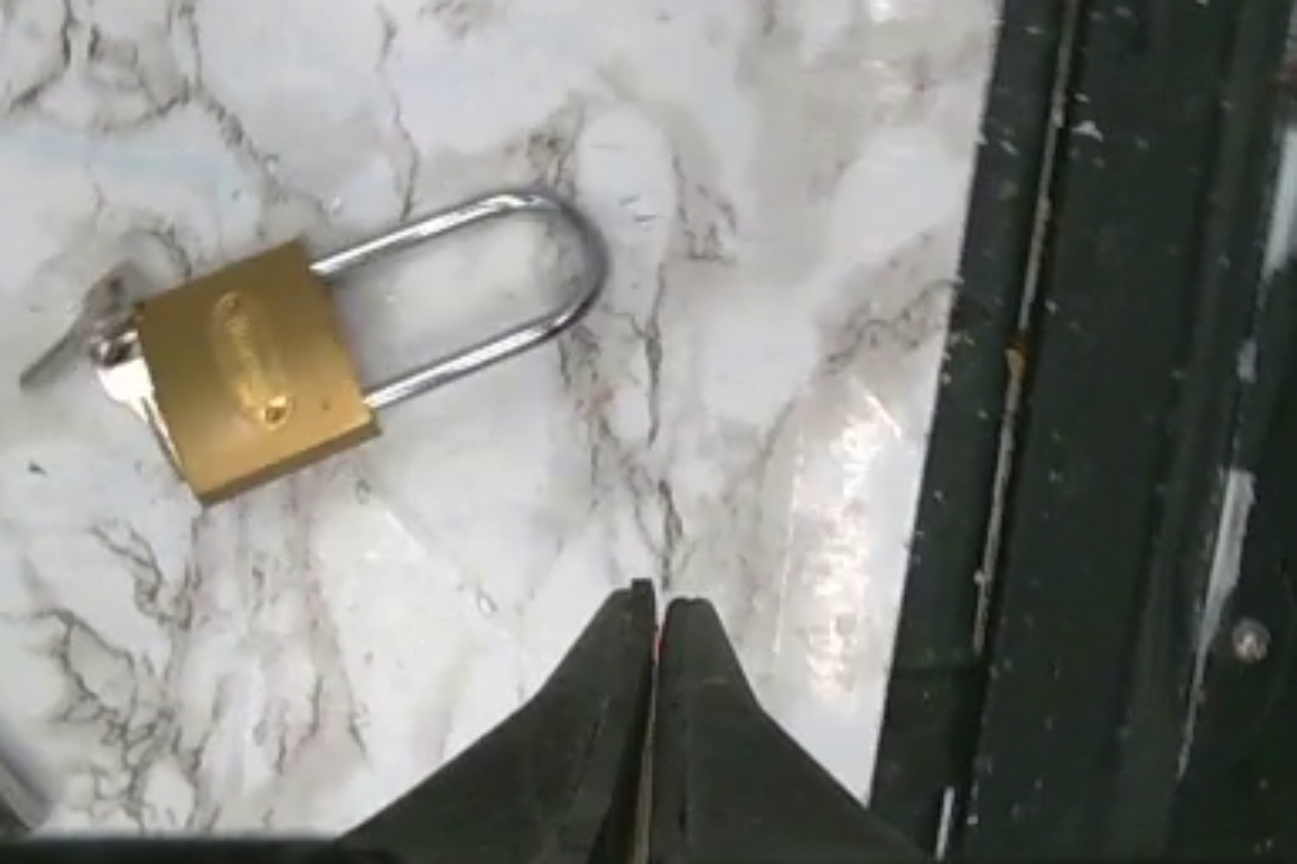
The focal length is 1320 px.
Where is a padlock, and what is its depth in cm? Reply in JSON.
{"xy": [233, 364], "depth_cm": 31.9}
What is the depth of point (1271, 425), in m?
0.374
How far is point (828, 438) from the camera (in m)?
0.361
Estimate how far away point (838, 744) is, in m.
0.374
